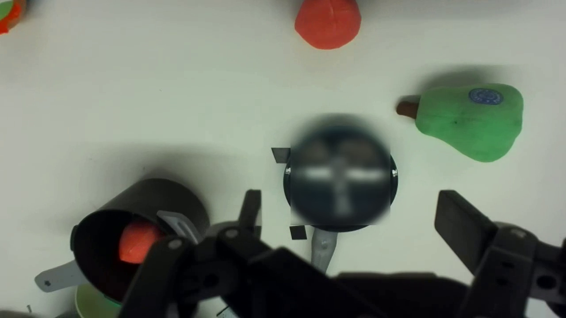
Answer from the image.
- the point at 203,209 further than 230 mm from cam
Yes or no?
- Yes
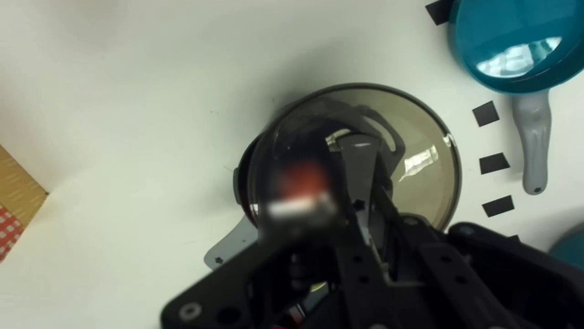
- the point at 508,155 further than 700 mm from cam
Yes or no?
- No
